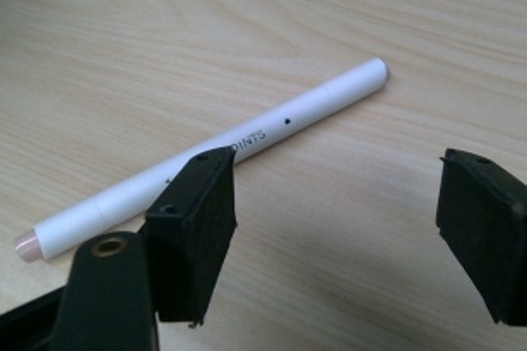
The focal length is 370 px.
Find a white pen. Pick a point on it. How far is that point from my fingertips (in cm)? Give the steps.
Where the fingertips would meet: at (329, 167), depth ~ 11.2 cm
White pen: at (113, 206), depth ~ 12.6 cm
Ahead = object depth - fingertip depth = 12.6 - 11.2 = 1.4 cm
Right of the fingertips ~ -7.3 cm
Down from the fingertips ~ 1.4 cm
Total distance = sqrt(ahead**2 + right**2 + down**2) = sqrt(1.4**2 + (-7.3)**2 + 1.4**2) = 7.6 cm
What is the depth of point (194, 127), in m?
0.152
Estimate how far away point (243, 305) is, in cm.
12.0
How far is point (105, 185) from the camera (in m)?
0.141
